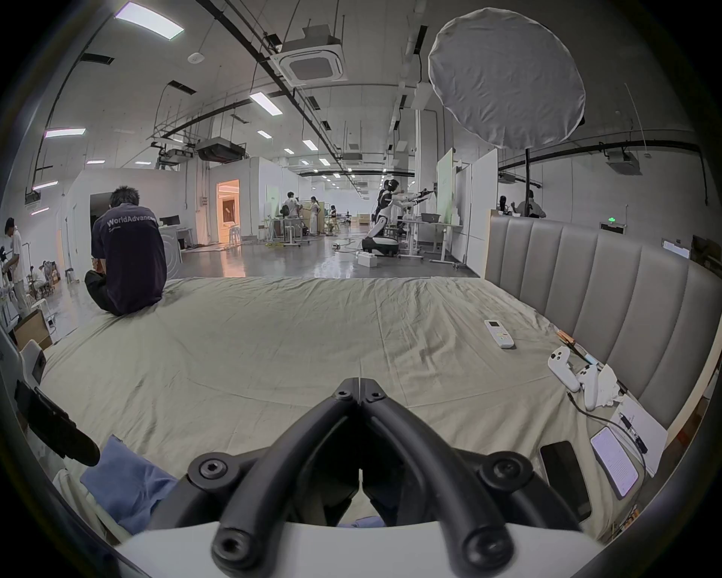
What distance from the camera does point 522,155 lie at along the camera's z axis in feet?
18.000

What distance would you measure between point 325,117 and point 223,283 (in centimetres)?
778.1

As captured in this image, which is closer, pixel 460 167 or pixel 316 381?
pixel 316 381

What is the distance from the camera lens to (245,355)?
441 millimetres

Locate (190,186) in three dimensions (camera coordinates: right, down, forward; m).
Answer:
(-5.872, -3.538, 5.219)

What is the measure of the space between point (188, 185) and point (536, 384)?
29.036ft

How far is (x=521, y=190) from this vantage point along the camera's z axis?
6561mm

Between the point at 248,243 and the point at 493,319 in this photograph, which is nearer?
the point at 493,319

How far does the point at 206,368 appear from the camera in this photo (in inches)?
14.75

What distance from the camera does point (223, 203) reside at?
631.9 centimetres

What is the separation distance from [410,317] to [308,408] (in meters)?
0.424

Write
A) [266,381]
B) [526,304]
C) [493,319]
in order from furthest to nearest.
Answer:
[526,304] > [493,319] > [266,381]

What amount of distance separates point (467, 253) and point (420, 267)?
86.2cm

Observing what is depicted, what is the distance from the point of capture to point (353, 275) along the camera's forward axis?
9.676ft

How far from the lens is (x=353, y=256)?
415.6 cm

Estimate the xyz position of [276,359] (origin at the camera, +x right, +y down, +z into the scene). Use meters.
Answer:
(-0.192, 0.157, 0.441)

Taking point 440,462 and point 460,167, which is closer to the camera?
point 440,462

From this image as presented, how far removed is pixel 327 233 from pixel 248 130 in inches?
193.47

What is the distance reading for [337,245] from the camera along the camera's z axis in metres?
5.067

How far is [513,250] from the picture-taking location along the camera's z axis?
30.37 inches

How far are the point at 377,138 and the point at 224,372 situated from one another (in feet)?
27.325

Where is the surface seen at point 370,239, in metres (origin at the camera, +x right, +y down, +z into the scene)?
(0.177, -0.959, 4.026)

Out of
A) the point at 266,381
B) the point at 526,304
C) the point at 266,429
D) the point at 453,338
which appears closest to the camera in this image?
the point at 266,429
